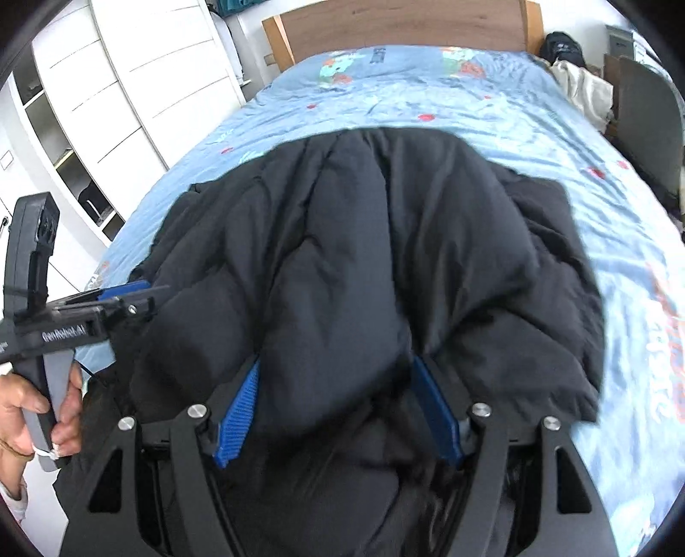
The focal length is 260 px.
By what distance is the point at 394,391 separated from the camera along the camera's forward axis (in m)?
0.12

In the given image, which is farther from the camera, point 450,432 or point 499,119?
point 499,119

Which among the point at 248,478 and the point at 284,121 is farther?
the point at 284,121

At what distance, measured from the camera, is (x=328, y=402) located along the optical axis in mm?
109

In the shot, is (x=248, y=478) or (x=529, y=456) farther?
(x=248, y=478)

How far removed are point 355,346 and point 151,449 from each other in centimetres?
9.4

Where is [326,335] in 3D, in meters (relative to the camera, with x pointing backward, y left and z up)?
(-0.116, 0.005, -0.021)

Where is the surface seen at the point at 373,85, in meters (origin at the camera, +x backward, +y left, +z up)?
(-0.710, -0.121, 0.709)

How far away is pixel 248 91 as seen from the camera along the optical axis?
1.38 m

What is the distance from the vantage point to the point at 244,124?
30.29 inches

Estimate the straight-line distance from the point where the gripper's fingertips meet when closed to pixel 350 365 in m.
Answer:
0.02

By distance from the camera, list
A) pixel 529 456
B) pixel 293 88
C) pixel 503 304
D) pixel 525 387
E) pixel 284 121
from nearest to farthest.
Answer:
pixel 529 456 < pixel 525 387 < pixel 503 304 < pixel 284 121 < pixel 293 88

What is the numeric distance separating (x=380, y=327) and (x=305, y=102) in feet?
2.97

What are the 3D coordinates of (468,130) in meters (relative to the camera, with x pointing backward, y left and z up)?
(-0.395, -0.251, 0.306)

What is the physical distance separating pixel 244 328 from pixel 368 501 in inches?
4.46

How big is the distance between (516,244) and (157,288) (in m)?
0.23

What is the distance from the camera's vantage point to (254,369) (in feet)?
0.35

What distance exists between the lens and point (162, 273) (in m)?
0.18

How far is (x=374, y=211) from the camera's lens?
0.470 ft

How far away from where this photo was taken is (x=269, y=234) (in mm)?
159

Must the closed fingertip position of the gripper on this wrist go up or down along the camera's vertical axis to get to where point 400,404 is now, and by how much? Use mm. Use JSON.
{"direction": "down", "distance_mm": 21}

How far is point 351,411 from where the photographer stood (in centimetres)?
11.8

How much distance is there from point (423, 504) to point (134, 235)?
2.375 ft

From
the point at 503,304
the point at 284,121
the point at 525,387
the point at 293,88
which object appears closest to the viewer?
the point at 525,387

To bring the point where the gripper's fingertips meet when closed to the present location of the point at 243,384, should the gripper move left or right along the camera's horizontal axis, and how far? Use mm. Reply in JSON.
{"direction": "left", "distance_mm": 37}

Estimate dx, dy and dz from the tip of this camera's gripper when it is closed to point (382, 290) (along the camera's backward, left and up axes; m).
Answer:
(0.001, -0.020, 0.036)
